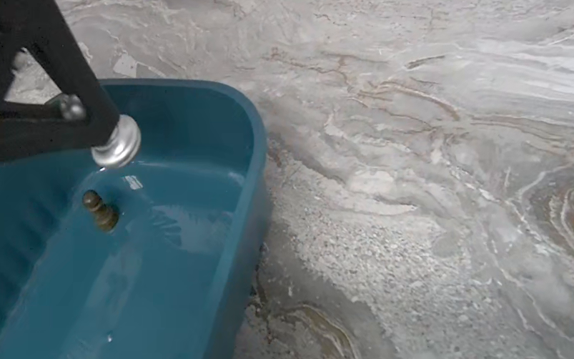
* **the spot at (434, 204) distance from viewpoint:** 27.3 centimeters.
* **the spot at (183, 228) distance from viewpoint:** 28.6 centimeters.
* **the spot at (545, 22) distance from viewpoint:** 32.8 centimeters.
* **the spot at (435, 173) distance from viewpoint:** 28.3 centimeters.
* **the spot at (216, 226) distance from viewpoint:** 28.3 centimeters.
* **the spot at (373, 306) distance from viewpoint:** 24.9 centimeters.
